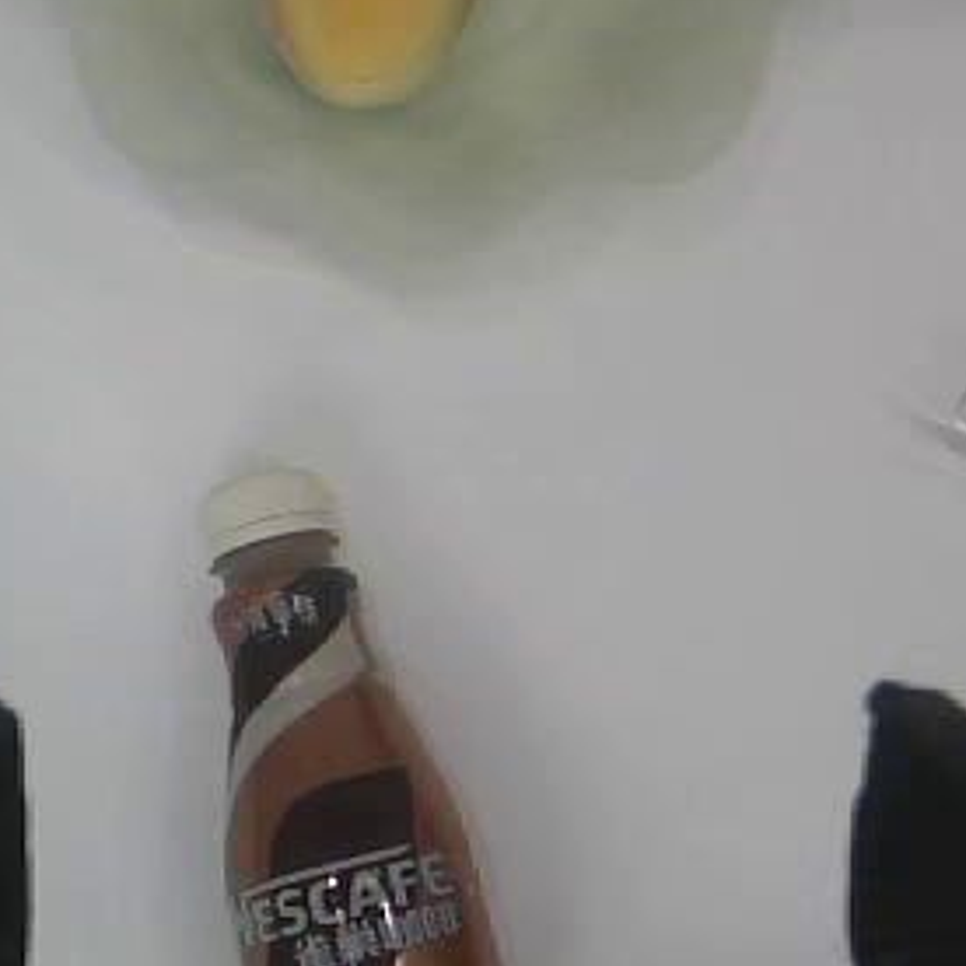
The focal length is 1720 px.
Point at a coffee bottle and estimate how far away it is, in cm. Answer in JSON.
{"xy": [362, 897], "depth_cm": 38.0}
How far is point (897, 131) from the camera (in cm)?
47.9
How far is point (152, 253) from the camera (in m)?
0.462
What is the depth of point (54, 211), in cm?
46.3
